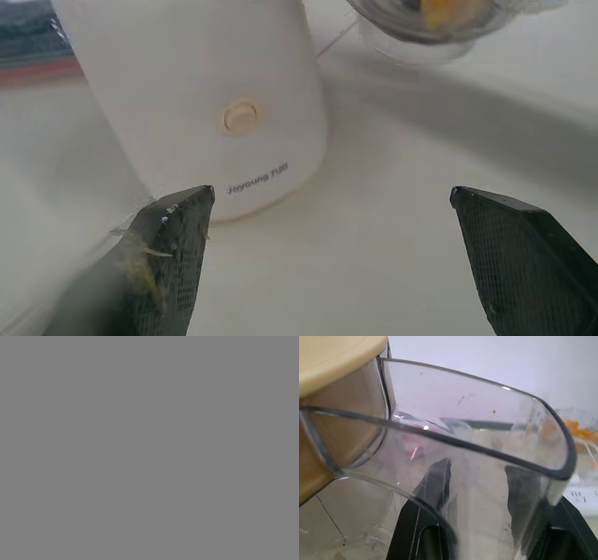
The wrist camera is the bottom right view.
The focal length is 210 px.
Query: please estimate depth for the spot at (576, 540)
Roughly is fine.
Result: Looks like 6 centimeters.
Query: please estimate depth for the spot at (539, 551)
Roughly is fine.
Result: Looks like 7 centimeters.
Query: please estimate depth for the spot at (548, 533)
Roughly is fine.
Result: Looks like 6 centimeters.
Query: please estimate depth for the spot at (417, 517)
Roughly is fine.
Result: Looks like 6 centimeters.
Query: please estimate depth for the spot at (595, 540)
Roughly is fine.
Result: Looks like 6 centimeters.
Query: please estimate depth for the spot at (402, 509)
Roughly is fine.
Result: Looks like 7 centimeters.
